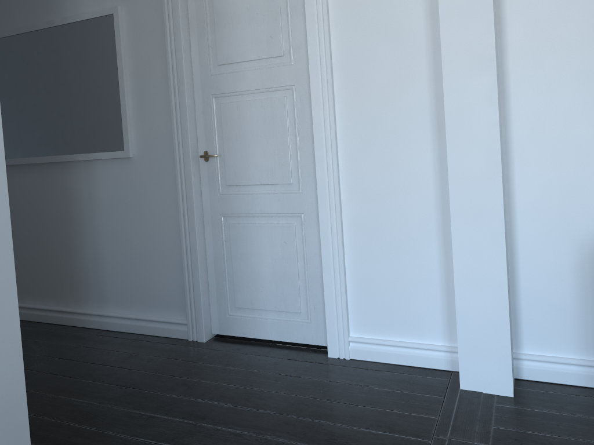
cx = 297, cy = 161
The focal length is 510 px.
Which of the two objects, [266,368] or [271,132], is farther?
[271,132]

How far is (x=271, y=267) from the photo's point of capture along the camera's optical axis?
2964 mm

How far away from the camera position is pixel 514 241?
2.37m

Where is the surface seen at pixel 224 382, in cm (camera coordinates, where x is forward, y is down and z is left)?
(256, 111, 36)

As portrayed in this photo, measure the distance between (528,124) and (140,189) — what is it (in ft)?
7.49

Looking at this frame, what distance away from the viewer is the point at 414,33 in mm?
2499

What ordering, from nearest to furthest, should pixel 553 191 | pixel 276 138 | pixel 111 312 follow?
pixel 553 191 < pixel 276 138 < pixel 111 312

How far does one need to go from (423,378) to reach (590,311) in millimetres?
812

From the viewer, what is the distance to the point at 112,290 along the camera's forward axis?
3408 mm

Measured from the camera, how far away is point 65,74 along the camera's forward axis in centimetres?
343

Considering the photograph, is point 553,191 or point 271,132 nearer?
point 553,191

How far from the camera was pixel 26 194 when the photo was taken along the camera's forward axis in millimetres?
3688

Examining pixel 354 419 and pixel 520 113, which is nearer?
pixel 354 419

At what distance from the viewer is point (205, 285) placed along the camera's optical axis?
3119mm

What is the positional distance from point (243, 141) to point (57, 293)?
1856mm

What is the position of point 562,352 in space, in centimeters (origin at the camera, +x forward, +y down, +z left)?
(232, 87, -121)

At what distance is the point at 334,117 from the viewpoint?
268 centimetres

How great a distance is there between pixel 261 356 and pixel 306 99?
1.45m

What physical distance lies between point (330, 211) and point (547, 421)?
4.30ft

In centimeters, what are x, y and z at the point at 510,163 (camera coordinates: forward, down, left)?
(236, 1, -99)

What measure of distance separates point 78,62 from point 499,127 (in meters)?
2.65

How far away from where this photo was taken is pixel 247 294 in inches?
120

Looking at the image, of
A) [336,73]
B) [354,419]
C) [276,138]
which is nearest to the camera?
[354,419]
